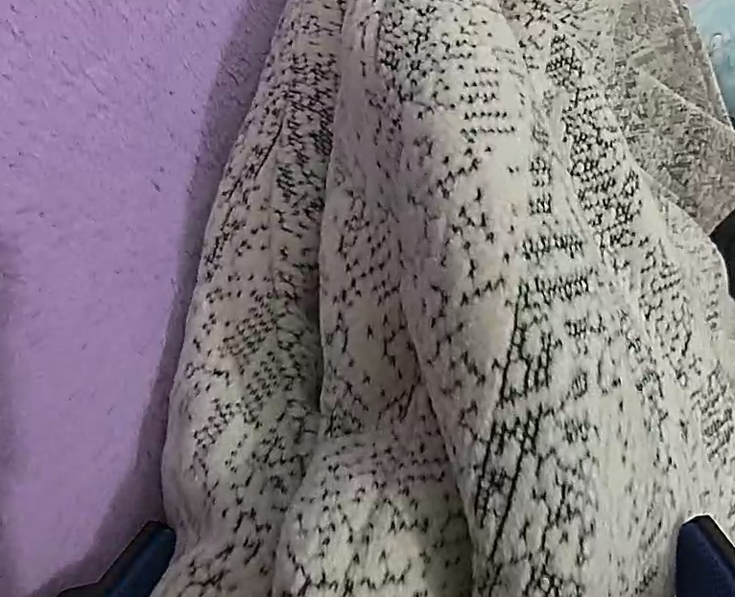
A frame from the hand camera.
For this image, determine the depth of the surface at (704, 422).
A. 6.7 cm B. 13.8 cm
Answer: B
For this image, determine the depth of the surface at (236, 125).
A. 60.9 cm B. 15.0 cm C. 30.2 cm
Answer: B
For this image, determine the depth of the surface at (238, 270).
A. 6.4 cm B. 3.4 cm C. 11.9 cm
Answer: C
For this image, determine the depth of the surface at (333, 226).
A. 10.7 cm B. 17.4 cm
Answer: A
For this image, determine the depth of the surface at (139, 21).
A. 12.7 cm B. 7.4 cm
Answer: A
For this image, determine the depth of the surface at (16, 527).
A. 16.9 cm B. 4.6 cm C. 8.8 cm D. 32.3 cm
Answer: C
